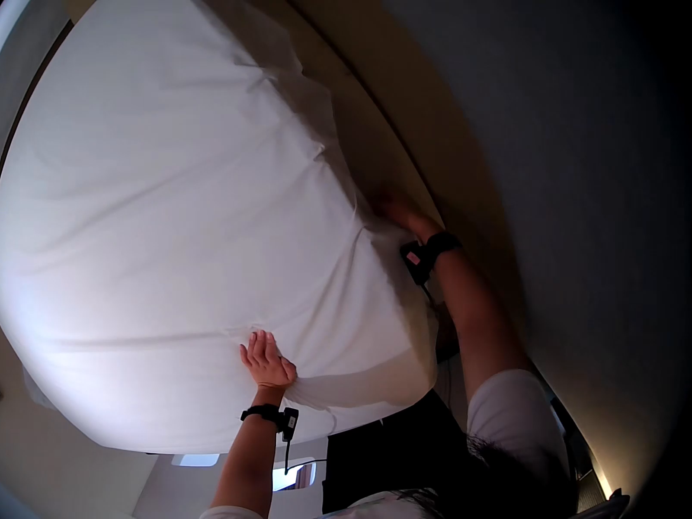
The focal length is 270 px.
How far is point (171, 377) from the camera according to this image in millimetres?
484

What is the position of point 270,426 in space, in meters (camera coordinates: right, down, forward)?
(-0.124, 0.300, 0.390)

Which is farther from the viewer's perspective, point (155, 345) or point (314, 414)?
point (314, 414)

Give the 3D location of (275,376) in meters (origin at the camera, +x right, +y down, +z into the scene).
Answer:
(-0.130, 0.226, 0.462)

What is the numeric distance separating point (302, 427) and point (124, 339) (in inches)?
18.81

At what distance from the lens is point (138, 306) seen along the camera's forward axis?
396 mm

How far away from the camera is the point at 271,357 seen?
449 mm

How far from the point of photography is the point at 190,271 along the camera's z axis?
1.220 feet

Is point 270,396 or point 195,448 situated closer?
point 270,396

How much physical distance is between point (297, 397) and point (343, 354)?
0.543ft

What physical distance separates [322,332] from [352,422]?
0.27 metres

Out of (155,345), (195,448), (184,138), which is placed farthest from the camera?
(195,448)

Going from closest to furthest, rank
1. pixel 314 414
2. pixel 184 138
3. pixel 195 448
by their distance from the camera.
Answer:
pixel 184 138
pixel 314 414
pixel 195 448

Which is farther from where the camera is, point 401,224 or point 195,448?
point 195,448

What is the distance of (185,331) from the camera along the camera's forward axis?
0.42 metres

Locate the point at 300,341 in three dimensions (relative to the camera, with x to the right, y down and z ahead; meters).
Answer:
(-0.075, 0.141, 0.439)

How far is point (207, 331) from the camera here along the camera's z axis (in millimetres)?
425

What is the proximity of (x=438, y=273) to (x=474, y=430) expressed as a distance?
0.26 m

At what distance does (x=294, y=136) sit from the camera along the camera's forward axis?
12.31 inches

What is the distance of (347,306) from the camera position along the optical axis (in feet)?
1.34

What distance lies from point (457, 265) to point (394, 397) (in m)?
0.31

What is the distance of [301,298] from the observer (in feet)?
1.29

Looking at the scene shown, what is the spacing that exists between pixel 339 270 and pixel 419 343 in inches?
8.54
